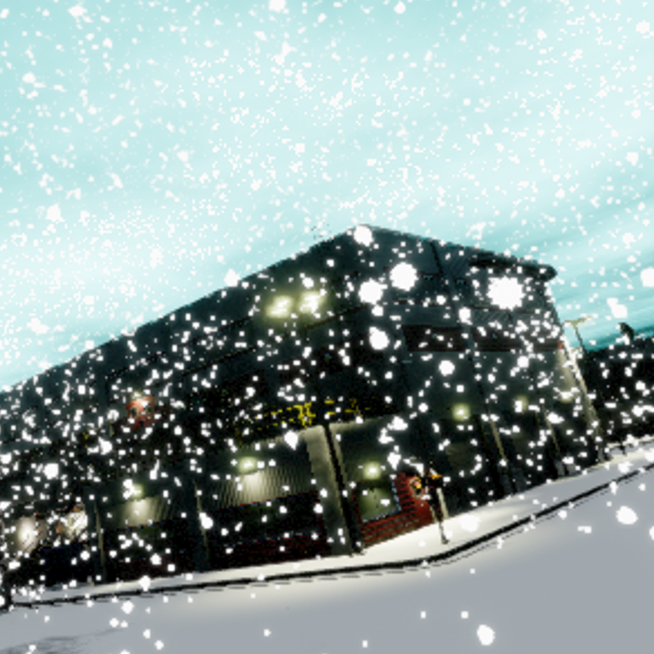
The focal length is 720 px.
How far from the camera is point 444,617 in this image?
56.7 ft

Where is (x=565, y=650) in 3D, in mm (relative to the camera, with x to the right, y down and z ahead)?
(3558, 4932, 13190)

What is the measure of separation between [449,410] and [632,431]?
174 feet

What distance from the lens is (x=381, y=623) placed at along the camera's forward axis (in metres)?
17.8

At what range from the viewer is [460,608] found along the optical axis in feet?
58.8

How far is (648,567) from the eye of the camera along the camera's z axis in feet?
60.6

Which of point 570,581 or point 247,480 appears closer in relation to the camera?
point 570,581

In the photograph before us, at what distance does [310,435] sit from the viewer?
103 ft

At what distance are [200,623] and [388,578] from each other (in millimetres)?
5847

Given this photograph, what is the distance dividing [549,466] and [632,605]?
35.2m

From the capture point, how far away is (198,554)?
35024 mm

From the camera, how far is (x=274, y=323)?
43.2 meters

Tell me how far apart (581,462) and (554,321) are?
1040cm

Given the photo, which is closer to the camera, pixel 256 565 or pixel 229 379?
pixel 256 565

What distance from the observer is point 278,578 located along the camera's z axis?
2818 centimetres

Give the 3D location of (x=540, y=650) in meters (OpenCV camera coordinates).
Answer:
(3.25, 5.05, 13.43)

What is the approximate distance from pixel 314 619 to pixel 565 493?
20.9 m

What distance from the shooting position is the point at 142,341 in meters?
49.9

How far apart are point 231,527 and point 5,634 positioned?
10.3 meters

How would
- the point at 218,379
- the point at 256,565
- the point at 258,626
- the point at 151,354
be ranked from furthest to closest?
the point at 151,354 → the point at 218,379 → the point at 256,565 → the point at 258,626

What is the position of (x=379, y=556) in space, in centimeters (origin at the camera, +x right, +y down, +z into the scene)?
(151, 779, 2763)

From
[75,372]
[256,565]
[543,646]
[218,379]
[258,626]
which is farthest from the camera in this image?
[75,372]

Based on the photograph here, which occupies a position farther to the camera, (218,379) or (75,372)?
(75,372)
